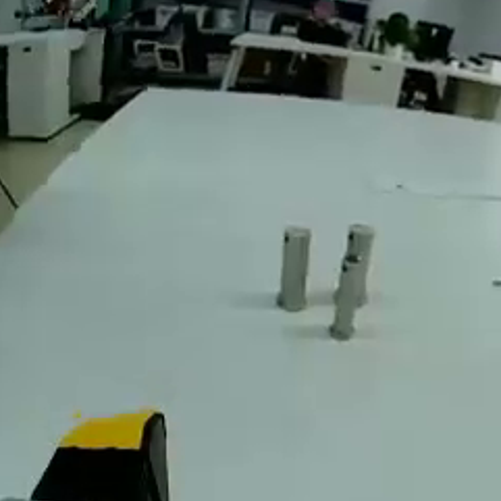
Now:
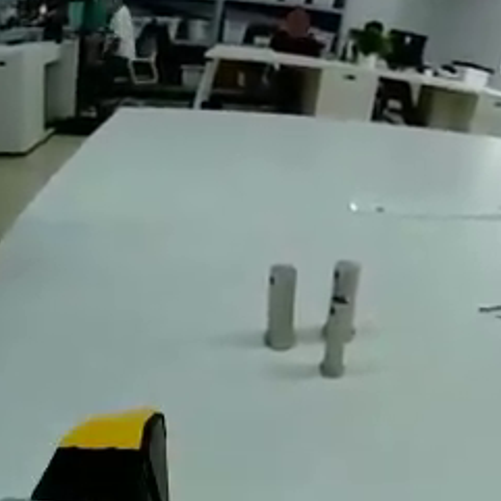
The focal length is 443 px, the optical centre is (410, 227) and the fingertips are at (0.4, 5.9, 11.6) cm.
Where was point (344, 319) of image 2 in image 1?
[355, 281]
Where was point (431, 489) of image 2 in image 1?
[435, 453]
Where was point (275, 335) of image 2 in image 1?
[287, 297]
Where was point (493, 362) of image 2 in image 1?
out of view
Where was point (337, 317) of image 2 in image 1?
[348, 276]
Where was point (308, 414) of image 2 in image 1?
[317, 376]
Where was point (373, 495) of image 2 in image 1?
[376, 456]
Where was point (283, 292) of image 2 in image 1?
[297, 254]
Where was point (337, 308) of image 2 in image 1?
[349, 267]
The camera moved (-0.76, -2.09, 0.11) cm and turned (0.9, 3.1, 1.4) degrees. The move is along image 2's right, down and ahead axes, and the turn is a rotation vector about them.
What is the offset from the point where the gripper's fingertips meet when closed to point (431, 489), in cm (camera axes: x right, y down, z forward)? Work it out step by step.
In image 1: (435, 453)
Lens distortion: too large to triangulate
Estimated depth ≈ 23.1 cm
Right of the camera ≈ 1.3 cm
Down from the camera ≈ 15.7 cm
From the fingertips = (right, down, depth) - fingertips = (1.3, 15.7, 23.1) - (0.4, 5.9, 11.6) = (0.9, 9.8, 11.5) cm
Would the fingertips close on that exact spot? no
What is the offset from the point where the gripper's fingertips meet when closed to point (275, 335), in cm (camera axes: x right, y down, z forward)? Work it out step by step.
In image 1: (287, 297)
Lens distortion: too large to triangulate
Estimated depth ≈ 31.6 cm
Right of the camera ≈ -10.2 cm
Down from the camera ≈ 8.2 cm
From the fingertips = (right, down, depth) - fingertips = (-10.2, 8.2, 31.6) - (0.4, 5.9, 11.6) = (-10.6, 2.3, 20.0) cm
Would the fingertips close on that exact spot? no
